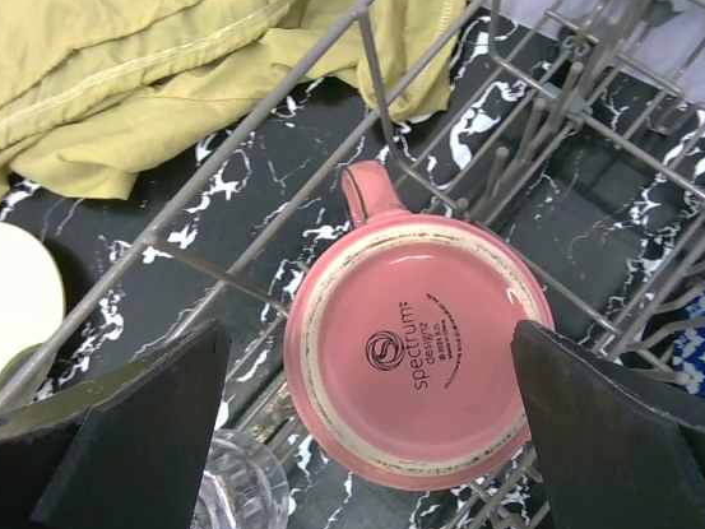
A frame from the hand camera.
the pink cup located at x=413, y=357 camera distance (inches): 6.1
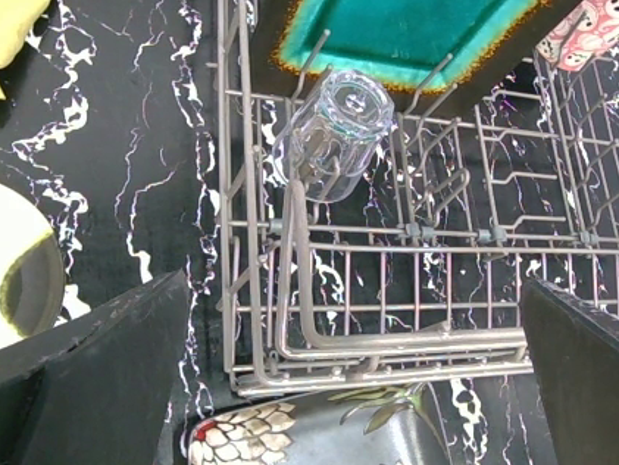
the spot at pixel x=377, y=349 camera distance (inches): 8.3
